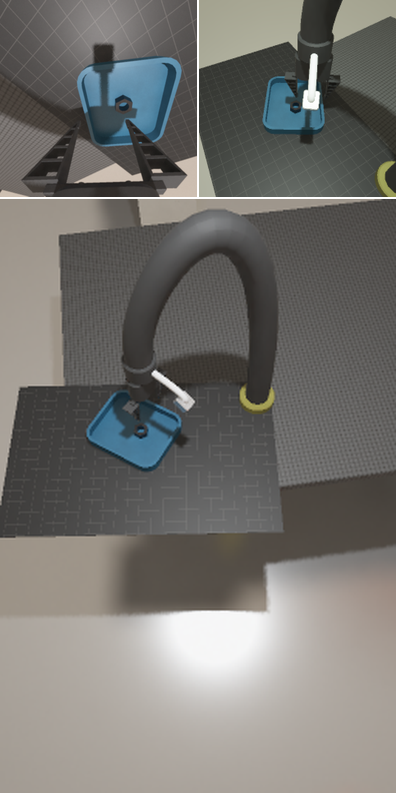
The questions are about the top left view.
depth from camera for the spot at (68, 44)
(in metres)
0.148 m.

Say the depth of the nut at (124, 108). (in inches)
7.5 in.

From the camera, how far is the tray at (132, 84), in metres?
0.172 m.

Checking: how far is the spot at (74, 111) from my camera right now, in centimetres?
21.5 cm.

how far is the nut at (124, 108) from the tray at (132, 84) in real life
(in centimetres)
5.2 cm.

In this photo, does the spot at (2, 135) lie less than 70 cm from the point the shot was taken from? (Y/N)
Y.

